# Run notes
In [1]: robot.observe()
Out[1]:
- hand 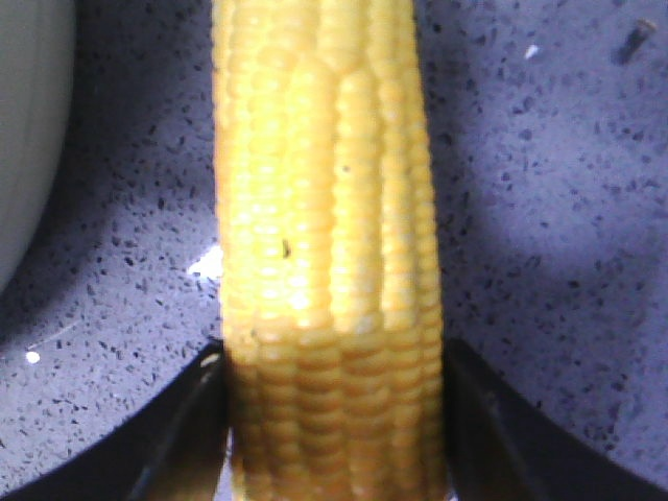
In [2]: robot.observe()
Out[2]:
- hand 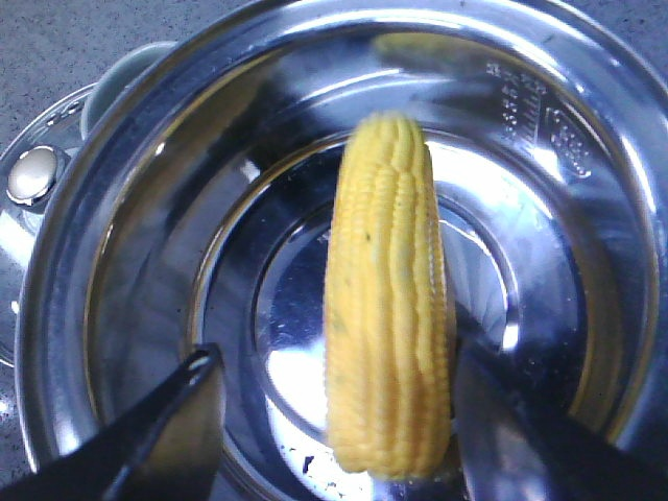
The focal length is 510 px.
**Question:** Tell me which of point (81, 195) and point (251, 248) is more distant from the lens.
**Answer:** Point (251, 248).

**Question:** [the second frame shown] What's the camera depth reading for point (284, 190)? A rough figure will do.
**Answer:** 10 inches.

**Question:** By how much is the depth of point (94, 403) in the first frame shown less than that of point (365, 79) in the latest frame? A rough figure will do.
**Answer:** 3 inches.

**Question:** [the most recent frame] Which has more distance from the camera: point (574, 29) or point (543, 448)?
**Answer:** Point (574, 29).

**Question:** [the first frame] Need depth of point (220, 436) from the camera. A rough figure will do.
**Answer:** 4 inches.

